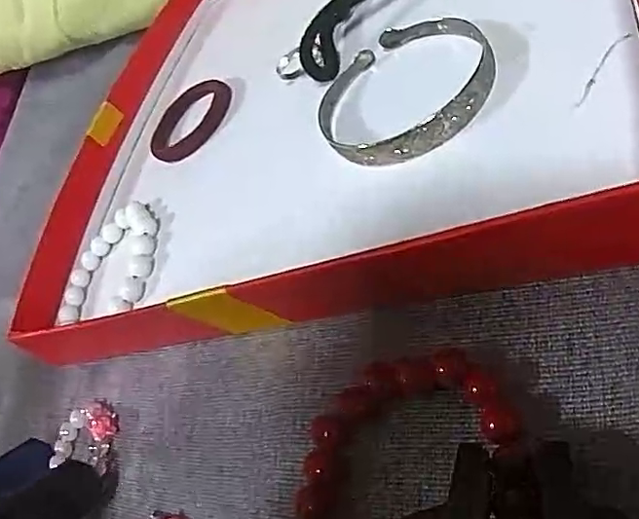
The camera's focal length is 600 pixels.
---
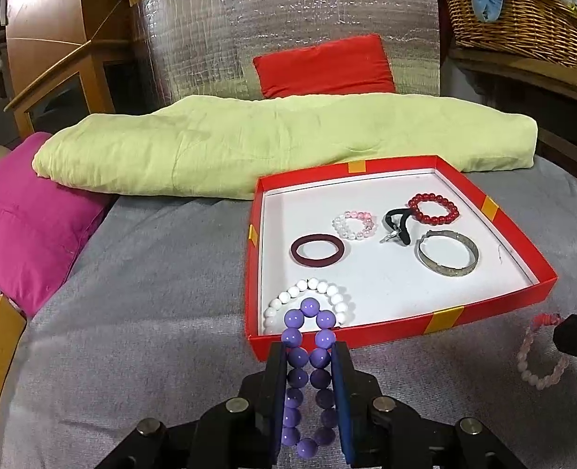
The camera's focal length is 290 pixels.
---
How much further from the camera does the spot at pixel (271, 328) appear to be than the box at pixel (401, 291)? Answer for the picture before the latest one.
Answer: By about 3.2 cm.
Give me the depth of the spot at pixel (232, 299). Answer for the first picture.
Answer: Somewhere near 16.4 cm.
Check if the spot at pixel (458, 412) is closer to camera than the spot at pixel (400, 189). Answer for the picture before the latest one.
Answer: Yes
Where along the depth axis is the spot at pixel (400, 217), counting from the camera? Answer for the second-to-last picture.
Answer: It's about 17.0 cm away.
